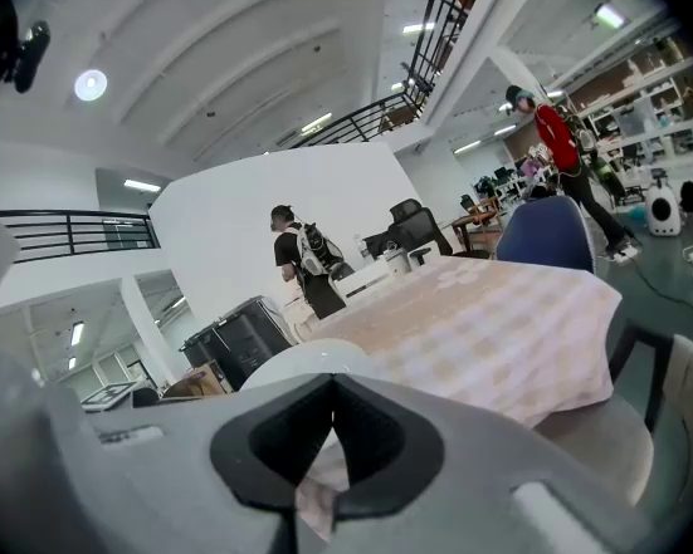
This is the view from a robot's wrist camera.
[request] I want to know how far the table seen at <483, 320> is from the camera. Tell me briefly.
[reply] Looks like 1.0 ft.
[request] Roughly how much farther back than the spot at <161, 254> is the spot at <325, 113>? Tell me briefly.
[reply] Something like 9.7 ft.
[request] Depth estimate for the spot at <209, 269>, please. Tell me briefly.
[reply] 7.7 ft or so.
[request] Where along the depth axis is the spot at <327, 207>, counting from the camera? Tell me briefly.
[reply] 7.2 ft or so.
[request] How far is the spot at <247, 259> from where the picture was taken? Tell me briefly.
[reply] About 7.6 ft.
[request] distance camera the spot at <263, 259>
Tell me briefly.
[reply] About 7.5 ft from the camera.
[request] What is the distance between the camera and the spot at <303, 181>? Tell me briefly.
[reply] Its depth is about 7.1 ft.
